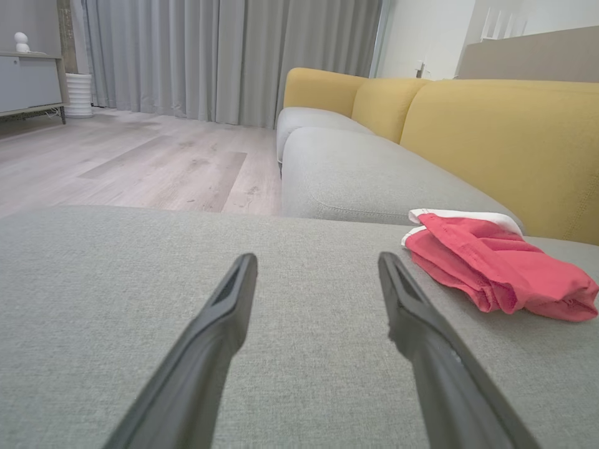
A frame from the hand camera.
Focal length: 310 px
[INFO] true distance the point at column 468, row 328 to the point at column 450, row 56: 2085 mm
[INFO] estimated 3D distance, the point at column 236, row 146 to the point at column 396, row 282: 2575 mm
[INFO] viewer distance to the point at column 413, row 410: 185 mm
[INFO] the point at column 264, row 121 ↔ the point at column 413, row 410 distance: 3722 mm
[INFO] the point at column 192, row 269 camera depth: 295 mm
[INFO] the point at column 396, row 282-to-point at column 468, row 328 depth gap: 167 mm
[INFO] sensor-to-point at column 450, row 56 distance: 1831 mm
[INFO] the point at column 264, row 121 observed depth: 3631 mm
